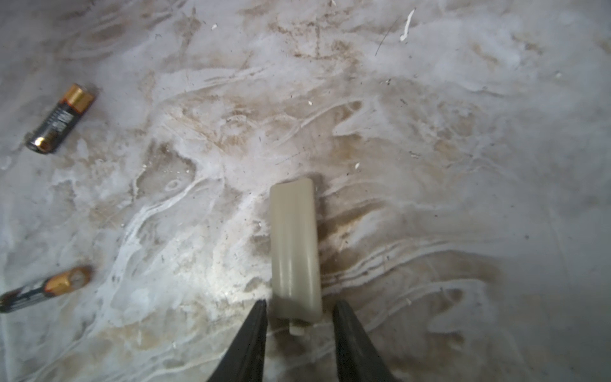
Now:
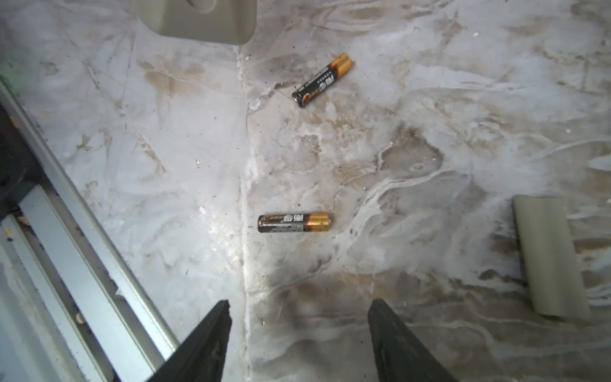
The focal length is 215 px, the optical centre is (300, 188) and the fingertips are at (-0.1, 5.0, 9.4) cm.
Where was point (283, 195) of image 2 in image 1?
[41, 259]
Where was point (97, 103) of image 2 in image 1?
out of view
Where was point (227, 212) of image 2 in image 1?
out of view
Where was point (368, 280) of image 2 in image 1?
[135, 329]
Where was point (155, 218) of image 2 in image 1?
out of view
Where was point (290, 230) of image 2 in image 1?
[40, 300]
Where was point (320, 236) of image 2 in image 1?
[83, 294]
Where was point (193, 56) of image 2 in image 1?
out of view
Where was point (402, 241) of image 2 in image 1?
[164, 273]
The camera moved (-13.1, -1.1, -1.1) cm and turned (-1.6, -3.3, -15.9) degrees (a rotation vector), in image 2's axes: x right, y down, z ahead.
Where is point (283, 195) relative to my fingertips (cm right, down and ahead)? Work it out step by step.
In image 1: (41, 259)
Lens distortion: small
Without the rotation = (41, 259) rotated by (1.6, 3.3, 15.9) degrees = (62, 181)
Shift in x = 62 - 283 = -221 px
Pixels from centre = 62 - 300 = -238 px
Depth = (focal length * move right - pixels from centre * move ahead) / shift = (215 * (-13.1) - (-238) * (-1.1)) / (-221) = (-2816.5 - 261.8) / (-221) = -3078.3 / (-221) = 13.9 cm
Right of the camera = (x - centre x) * depth / focal length = (283 - 300) * 13.9 / 215 = -1.1 cm
Down from the camera = (y - centre y) * depth / focal length = (195 - 188) * 13.9 / 215 = 0.5 cm
From the fingertips = (right, down, depth) - fingertips = (-1.1, 0.5, 13.9) - (-0.1, 5.0, 9.4) = (-1.0, -4.5, 4.5) cm
Between the fingers? no
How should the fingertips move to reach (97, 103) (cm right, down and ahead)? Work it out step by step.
In image 1: out of view, so can't triangulate
Estimated depth: about 17.2 cm
Right of the camera: about -16.2 cm
Down from the camera: about -6.3 cm
From the fingertips = (right, down, depth) - fingertips = (-16.2, -6.3, 17.2) - (-0.1, 5.0, 9.4) = (-16.1, -11.3, 7.8) cm
Between the fingers? no
